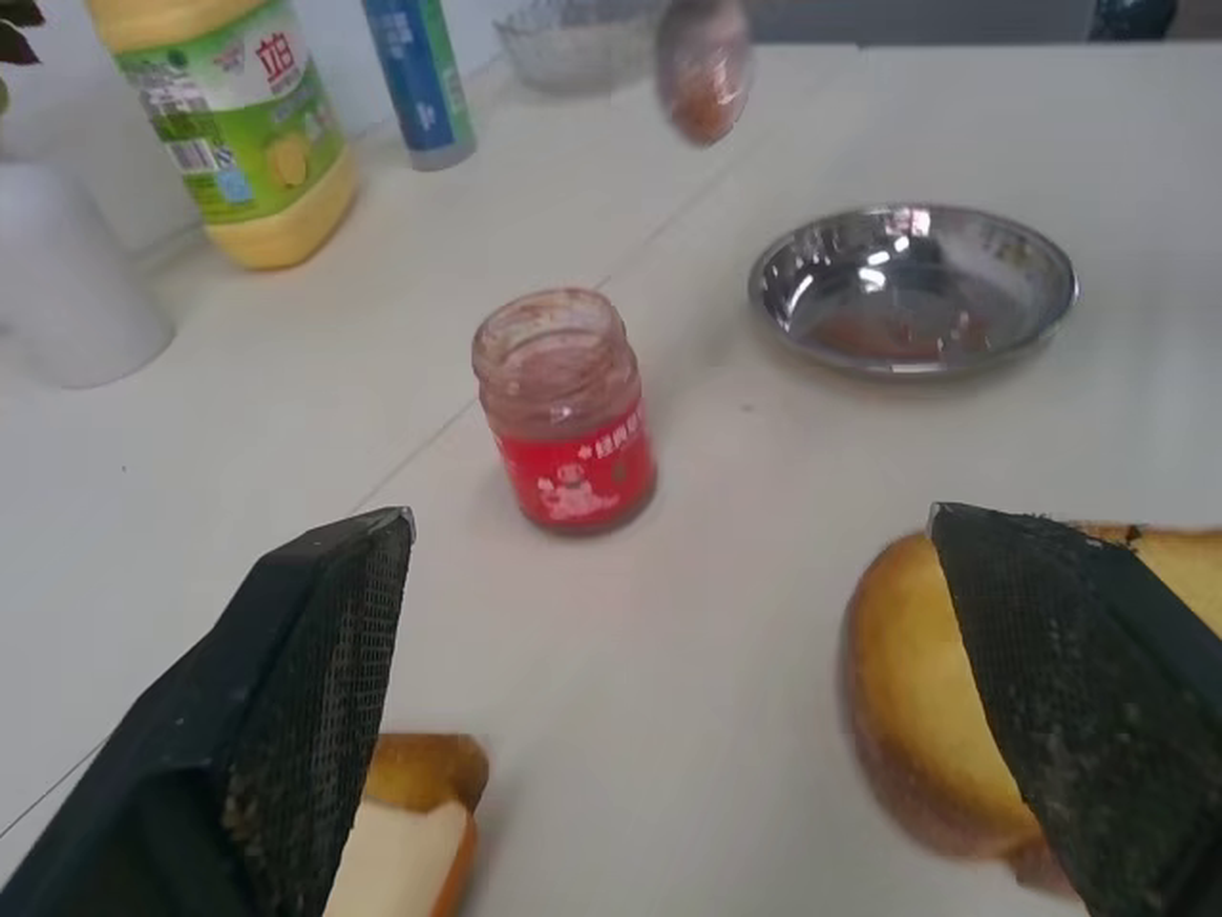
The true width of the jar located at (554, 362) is 5.4 cm.
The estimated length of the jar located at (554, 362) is 9.0 cm.
